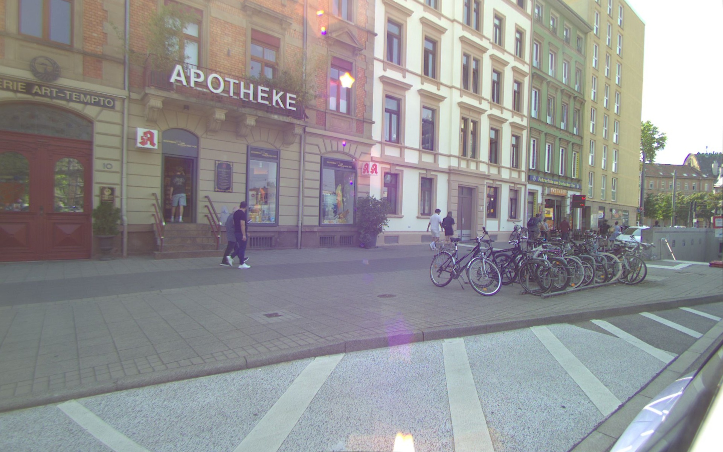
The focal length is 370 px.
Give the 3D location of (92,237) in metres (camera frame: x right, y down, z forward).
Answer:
(-7.31, 0.41, 10.35)

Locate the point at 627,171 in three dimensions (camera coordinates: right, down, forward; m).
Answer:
(27.35, -4.83, 37.67)

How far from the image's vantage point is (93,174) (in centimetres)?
1031

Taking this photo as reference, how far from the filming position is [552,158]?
28080 millimetres

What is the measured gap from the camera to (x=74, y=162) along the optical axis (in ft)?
33.7

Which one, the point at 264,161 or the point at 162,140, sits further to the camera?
the point at 264,161

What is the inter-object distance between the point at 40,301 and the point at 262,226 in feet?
26.1

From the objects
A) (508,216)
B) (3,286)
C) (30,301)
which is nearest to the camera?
(30,301)

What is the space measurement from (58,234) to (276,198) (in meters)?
6.35

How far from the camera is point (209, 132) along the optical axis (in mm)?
12238

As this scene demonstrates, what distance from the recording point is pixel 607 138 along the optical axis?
33.9 metres

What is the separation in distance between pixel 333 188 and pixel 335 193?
229 centimetres

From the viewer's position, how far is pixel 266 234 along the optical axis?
1366 centimetres

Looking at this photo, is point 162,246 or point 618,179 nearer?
point 162,246

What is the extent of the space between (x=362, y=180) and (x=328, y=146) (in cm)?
218

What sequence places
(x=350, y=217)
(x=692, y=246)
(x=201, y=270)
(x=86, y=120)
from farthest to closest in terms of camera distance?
1. (x=692, y=246)
2. (x=350, y=217)
3. (x=86, y=120)
4. (x=201, y=270)

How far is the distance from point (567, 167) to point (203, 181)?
2785 cm

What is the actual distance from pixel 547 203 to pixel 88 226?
2725 cm

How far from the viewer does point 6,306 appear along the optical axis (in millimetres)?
5372

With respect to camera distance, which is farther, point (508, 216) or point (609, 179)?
point (609, 179)

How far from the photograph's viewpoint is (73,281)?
23.3 feet

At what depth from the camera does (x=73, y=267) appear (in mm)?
8743

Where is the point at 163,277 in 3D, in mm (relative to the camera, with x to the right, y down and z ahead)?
(-3984, 1099, 7696)
